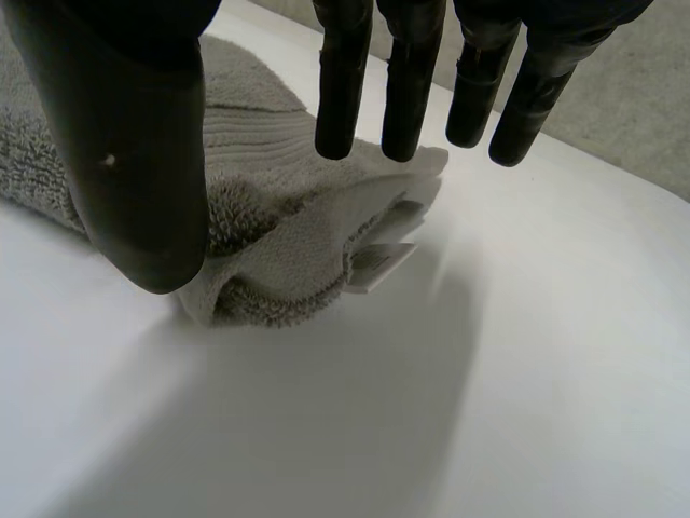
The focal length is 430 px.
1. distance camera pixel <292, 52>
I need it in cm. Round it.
About 53 centimeters.
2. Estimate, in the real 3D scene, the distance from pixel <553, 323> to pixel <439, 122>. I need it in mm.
Around 309 millimeters, point to point.
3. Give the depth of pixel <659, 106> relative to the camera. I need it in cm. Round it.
About 54 centimeters from the camera.
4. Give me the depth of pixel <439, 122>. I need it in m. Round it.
Looks like 0.50 meters.
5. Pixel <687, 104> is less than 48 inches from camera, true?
yes
